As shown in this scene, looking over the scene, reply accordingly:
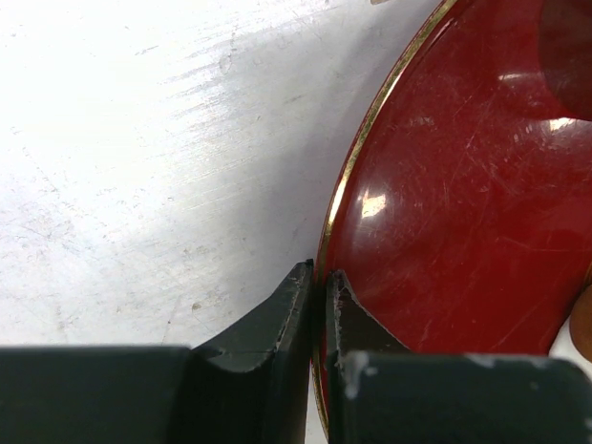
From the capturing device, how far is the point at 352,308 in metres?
0.100

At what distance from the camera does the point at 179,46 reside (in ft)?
0.421

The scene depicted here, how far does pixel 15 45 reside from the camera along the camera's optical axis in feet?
0.416

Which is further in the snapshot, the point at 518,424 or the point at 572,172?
the point at 572,172

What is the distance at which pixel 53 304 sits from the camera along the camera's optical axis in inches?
5.98

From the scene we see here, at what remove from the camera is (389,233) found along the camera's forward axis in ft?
0.478

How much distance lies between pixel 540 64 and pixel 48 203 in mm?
169

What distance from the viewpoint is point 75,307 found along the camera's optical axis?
6.02 inches

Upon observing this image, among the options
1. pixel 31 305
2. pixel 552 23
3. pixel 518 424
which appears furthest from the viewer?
pixel 31 305

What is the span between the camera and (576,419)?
2.8 cm

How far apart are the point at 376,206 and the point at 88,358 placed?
11.8 cm

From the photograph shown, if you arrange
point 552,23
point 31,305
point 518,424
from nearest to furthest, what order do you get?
point 518,424 < point 552,23 < point 31,305

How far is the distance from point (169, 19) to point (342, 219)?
0.263 feet

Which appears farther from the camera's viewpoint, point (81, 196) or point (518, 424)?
point (81, 196)

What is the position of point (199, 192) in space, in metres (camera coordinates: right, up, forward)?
(-0.032, 0.010, 0.142)

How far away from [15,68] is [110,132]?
0.098 feet

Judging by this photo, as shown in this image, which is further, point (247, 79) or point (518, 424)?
point (247, 79)

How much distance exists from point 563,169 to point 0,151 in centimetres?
19.0

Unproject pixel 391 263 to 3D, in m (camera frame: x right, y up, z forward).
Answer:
(0.035, -0.015, 0.149)

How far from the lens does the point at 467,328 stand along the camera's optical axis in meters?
0.164

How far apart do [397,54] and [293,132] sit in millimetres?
42

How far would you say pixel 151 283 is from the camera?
152 mm

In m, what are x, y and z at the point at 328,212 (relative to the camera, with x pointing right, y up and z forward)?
(0.011, 0.003, 0.132)
